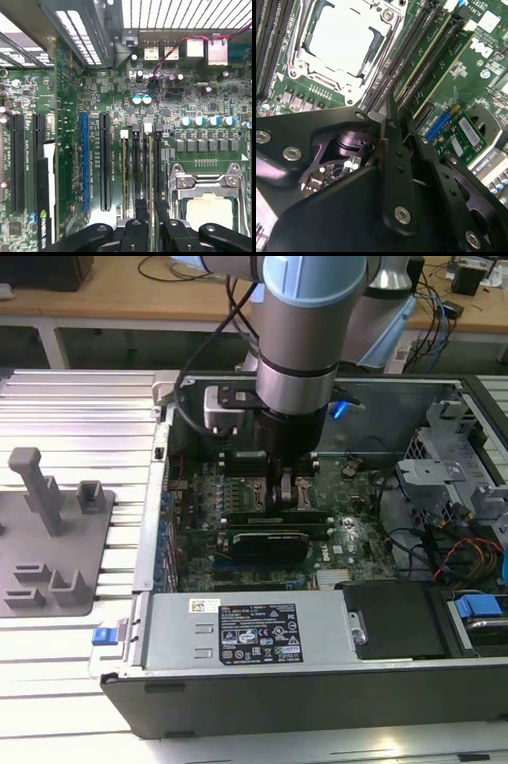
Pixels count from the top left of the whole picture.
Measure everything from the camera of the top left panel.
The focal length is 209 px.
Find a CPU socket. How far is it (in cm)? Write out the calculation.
Location: (206, 202)
Edge pixels: (169, 199), (245, 199)
Span in pixels = 245 − 169 = 76 px
Actual span ≈ 7.2 cm
Distance = focal length × actual span / span in pixels = 209 × 7.2 / 76 = 19.8 cm
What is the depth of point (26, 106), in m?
0.195
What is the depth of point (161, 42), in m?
0.180
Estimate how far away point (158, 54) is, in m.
0.184
